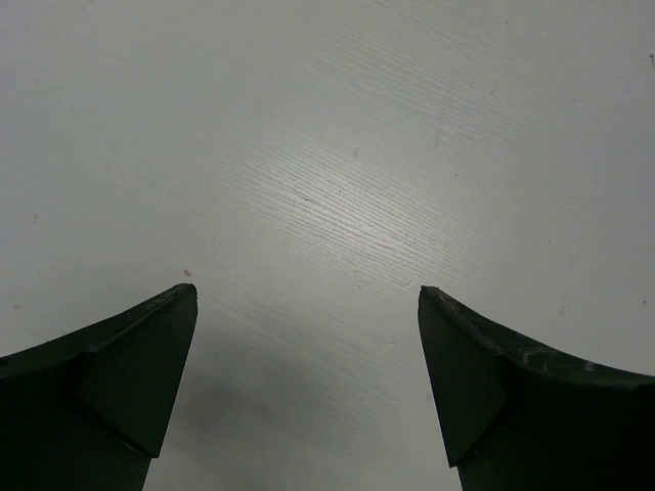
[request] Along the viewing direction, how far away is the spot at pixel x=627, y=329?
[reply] about 30.8cm
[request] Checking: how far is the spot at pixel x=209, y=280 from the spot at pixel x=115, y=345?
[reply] about 19.9cm
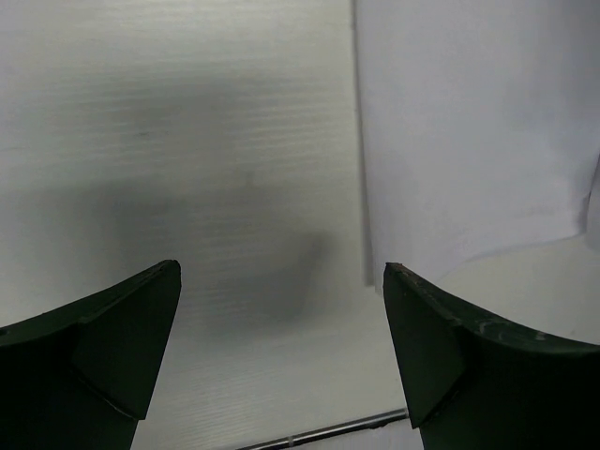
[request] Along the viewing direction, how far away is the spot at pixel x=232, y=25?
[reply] about 14.1cm
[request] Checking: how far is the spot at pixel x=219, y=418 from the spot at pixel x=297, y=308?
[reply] about 9.8cm
